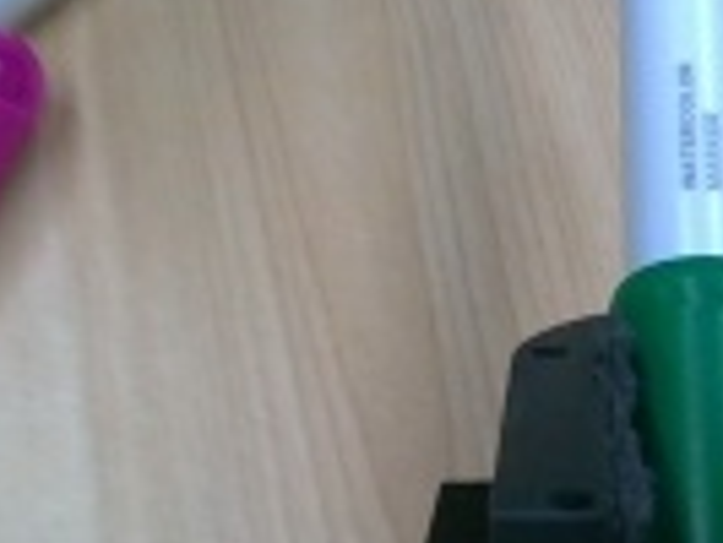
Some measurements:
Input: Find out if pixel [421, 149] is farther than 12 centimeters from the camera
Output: yes
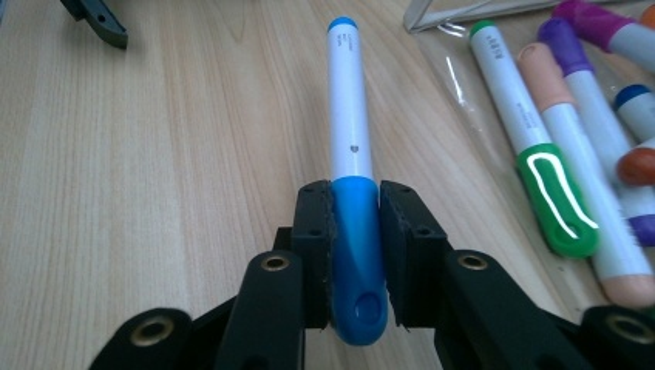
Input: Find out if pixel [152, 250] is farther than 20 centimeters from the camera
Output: no
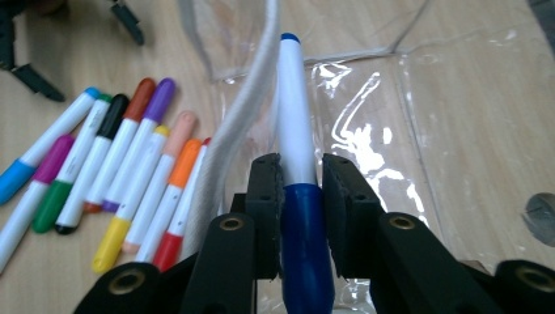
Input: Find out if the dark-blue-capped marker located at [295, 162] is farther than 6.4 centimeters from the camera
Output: yes
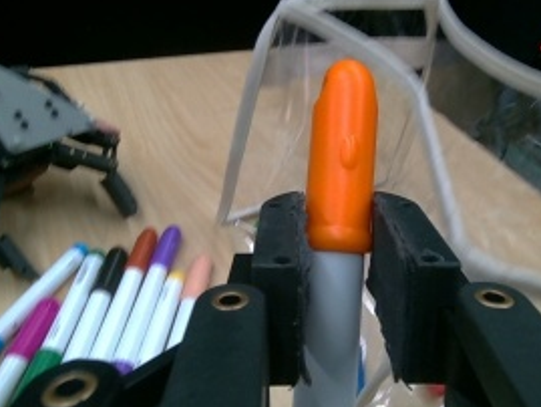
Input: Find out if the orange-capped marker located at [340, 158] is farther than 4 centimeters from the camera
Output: yes
